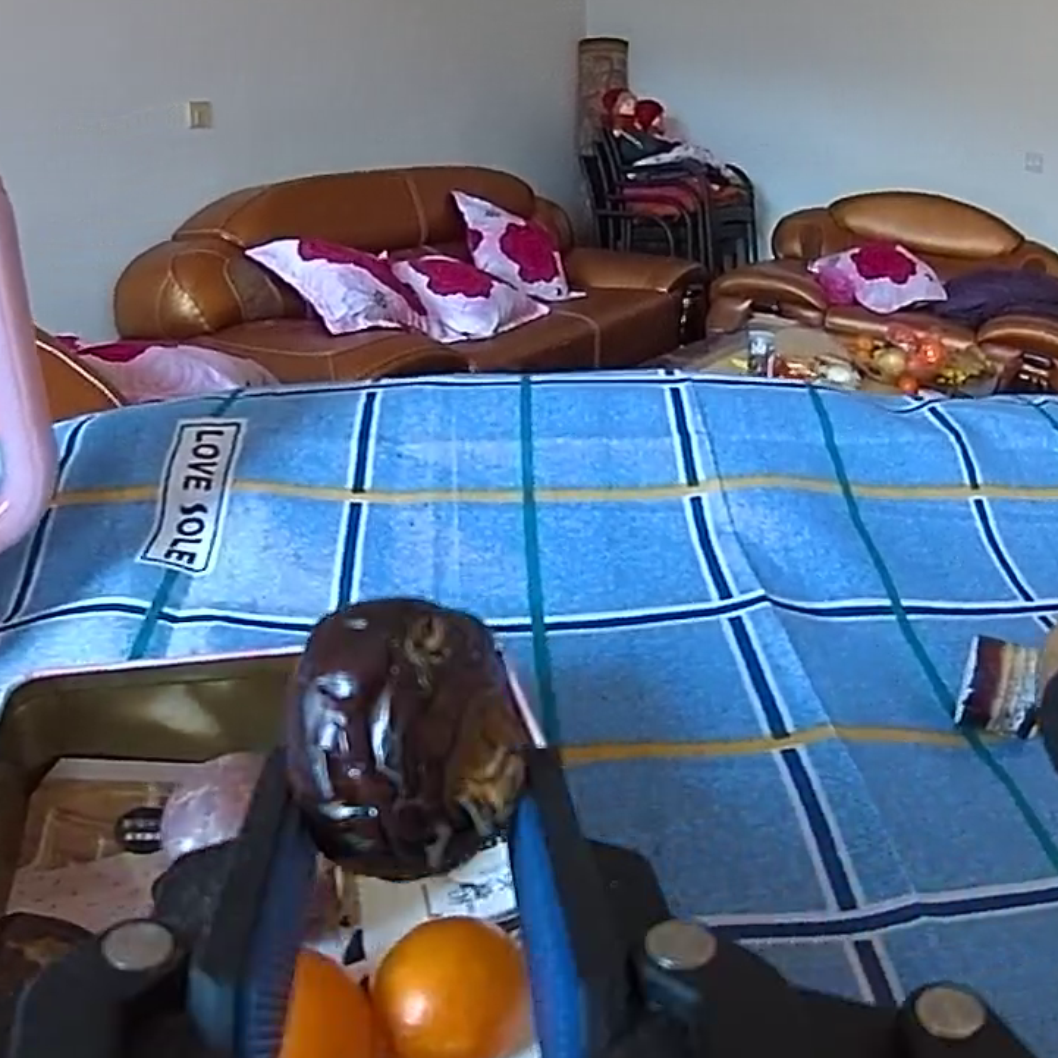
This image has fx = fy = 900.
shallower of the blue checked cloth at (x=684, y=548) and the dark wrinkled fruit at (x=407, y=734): The dark wrinkled fruit.
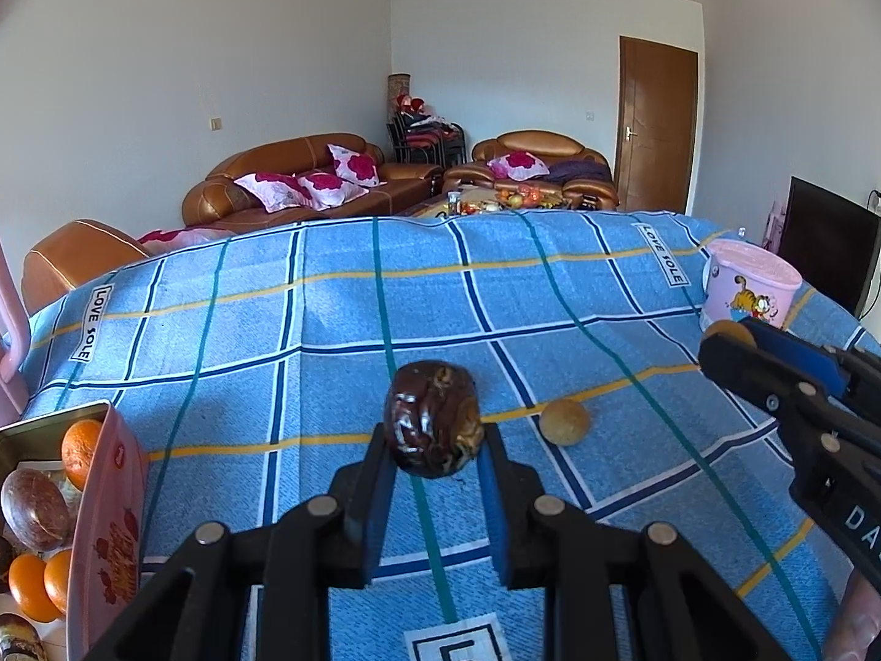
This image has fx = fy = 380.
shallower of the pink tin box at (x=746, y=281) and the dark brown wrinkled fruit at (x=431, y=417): The dark brown wrinkled fruit.
